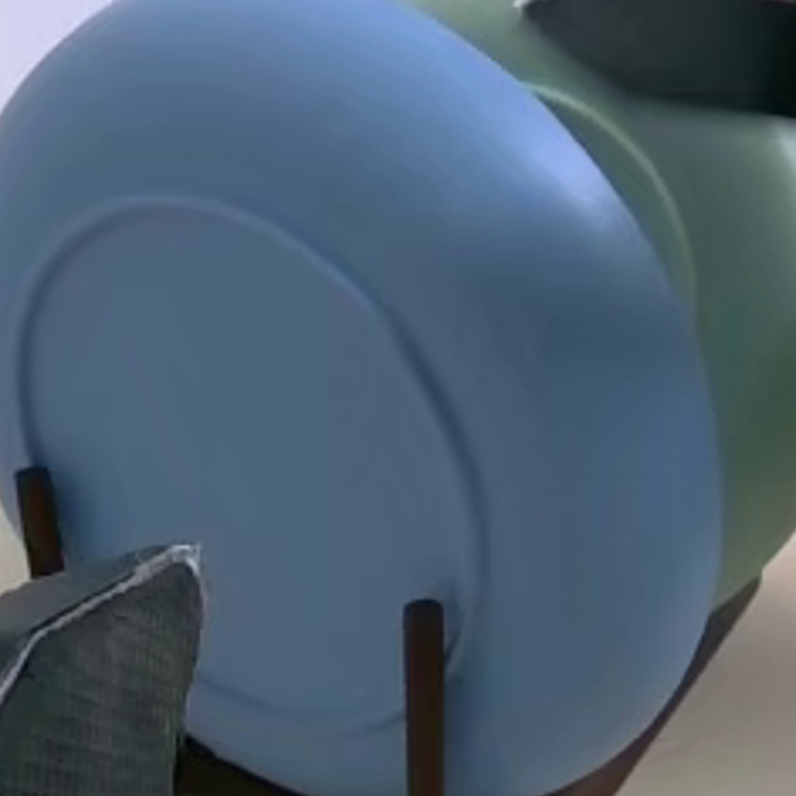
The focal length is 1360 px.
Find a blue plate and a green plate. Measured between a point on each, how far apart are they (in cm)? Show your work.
Blue plate: pixel (316, 313), depth ≈ 23.6 cm
Green plate: pixel (743, 211), depth ≈ 30.5 cm
Gap in the image plane ≈ 9.0 cm
Depth gap = 30.5 - 23.6 = 6.9 cm
Distance = √(gap in the image plane² + depth gap²) = √(9.0² + 6.9²) = 11.3 cm
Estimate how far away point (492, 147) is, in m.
0.223
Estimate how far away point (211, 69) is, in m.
0.232
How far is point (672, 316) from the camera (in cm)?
23.8
